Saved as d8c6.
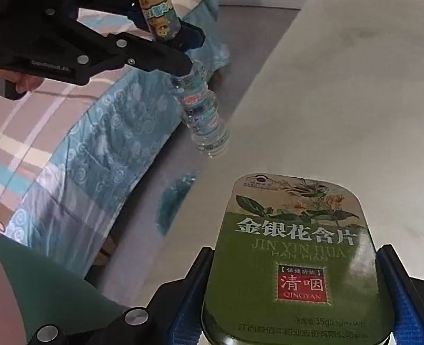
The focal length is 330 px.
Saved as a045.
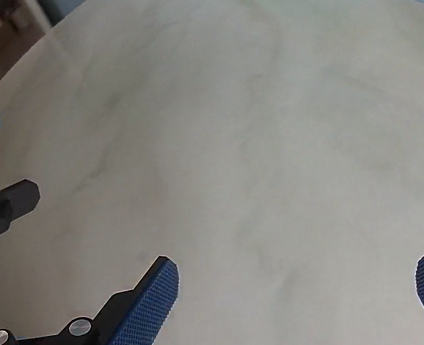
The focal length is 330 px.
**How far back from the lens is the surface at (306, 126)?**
Approx. 269 mm

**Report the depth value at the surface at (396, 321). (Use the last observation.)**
Approx. 171 mm

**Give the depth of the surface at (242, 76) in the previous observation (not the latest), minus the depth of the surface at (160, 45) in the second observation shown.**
1149 mm

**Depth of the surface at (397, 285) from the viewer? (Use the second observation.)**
Approx. 183 mm

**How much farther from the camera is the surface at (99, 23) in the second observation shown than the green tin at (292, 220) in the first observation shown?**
380 mm

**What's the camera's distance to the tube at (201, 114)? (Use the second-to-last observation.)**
Approx. 233 mm

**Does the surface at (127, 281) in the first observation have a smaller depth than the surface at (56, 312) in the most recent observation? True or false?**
False

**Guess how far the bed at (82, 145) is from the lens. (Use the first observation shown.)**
Approx. 972 mm

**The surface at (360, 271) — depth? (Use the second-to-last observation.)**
Approx. 96 mm

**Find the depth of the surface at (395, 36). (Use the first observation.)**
Approx. 383 mm

